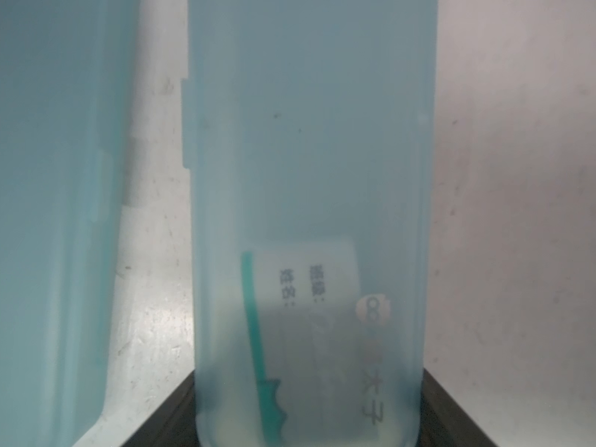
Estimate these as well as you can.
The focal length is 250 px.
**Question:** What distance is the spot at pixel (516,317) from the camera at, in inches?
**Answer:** 4 inches.

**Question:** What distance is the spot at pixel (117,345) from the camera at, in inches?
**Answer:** 4 inches.

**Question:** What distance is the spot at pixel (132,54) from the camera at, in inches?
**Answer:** 4 inches.

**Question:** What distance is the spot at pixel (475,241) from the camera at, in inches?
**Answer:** 4 inches.

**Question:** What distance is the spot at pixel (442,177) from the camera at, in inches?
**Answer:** 4 inches.

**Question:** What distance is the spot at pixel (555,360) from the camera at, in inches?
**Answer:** 4 inches.

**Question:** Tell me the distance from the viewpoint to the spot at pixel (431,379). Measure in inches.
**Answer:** 3 inches.

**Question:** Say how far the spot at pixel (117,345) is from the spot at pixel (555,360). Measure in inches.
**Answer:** 7 inches.

